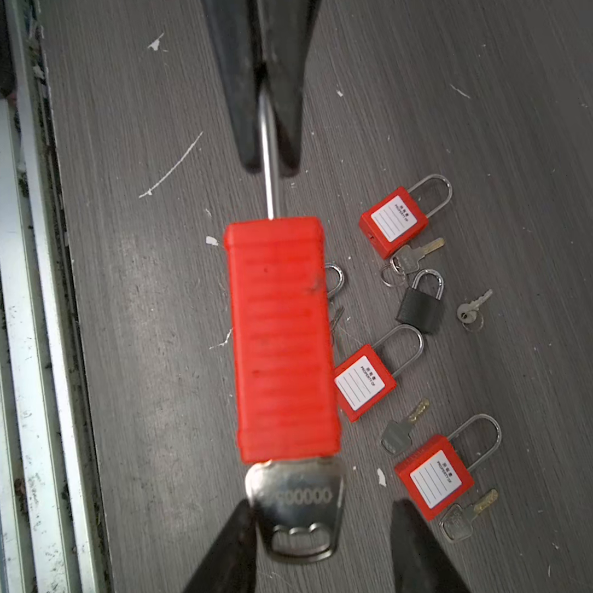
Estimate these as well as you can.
Operator: I'd like the distance from the camera to the red padlock @ x=393, y=222.
Robot: Approx. 12.1 inches.
Operator: For this image, determine the depth of the small key @ x=455, y=523.
Robot: Approx. 11.3 inches.
Operator: Is the red padlock @ x=393, y=222 leftwards compared to the claw? Answer yes or no.
Robot: No.
Operator: How much lateral travel brings the tool tip in line with the black padlock @ x=418, y=313?
Robot: Right by 3.1 inches.
Operator: How far left or right should I steer the arm to line up with the small key @ x=455, y=523?
Robot: Right by 4.0 inches.
